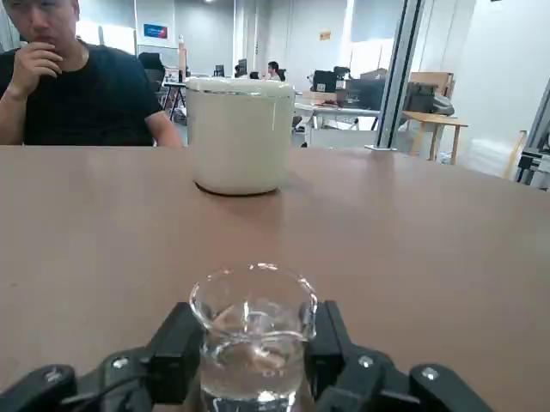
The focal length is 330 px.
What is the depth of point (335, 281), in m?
0.258
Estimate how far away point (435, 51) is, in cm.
412.1
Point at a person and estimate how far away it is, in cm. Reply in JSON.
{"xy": [73, 94], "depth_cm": 101.2}
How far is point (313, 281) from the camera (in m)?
0.255
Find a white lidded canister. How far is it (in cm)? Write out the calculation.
Pixel: (241, 133)
Edge pixels: (240, 78), (240, 194)
Apparent size = 194 − 78 = 116 px
Actual size ≈ 13.6 cm
Depth = focal length × actual size ÷ apparent size = 330 × 13.6 ÷ 116 = 38.7 cm
